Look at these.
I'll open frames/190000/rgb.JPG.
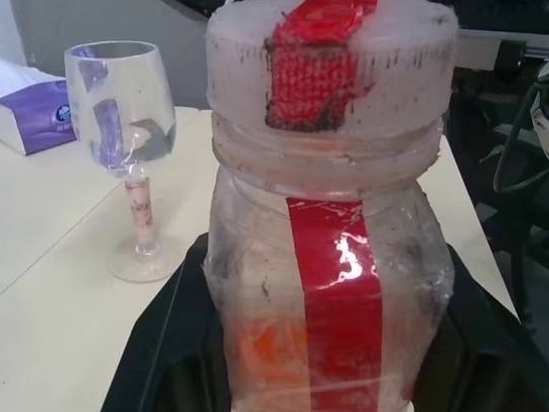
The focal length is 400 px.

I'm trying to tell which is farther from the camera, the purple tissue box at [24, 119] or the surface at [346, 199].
the purple tissue box at [24, 119]

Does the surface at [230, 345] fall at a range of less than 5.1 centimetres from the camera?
no

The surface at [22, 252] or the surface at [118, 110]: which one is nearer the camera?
the surface at [118, 110]

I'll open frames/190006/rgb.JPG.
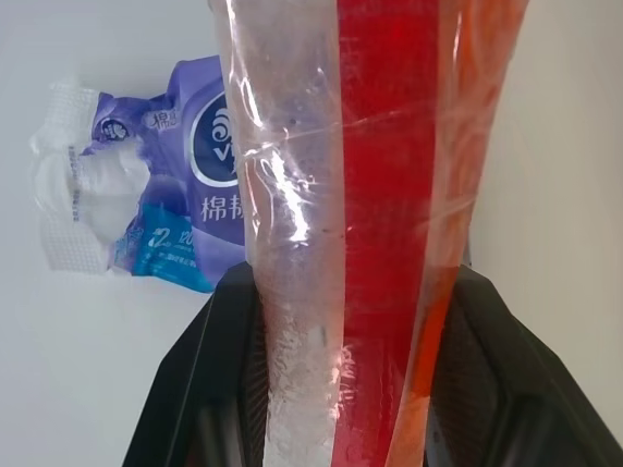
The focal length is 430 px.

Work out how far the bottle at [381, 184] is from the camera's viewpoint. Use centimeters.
6.4 centimetres

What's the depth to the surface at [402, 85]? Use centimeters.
6.0 centimetres

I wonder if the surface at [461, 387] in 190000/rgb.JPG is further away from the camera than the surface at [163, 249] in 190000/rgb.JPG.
no

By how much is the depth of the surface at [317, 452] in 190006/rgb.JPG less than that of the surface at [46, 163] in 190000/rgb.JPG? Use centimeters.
38.4 centimetres

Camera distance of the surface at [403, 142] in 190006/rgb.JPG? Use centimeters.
6.2 centimetres

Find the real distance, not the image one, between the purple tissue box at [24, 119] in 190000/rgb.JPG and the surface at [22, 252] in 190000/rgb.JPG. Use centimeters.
21.4 centimetres

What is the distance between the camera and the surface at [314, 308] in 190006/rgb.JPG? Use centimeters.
7.3 centimetres

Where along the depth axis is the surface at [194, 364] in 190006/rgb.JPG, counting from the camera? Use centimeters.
6.3 centimetres

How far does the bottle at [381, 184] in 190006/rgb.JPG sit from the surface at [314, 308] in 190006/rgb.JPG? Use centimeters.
2.4 centimetres

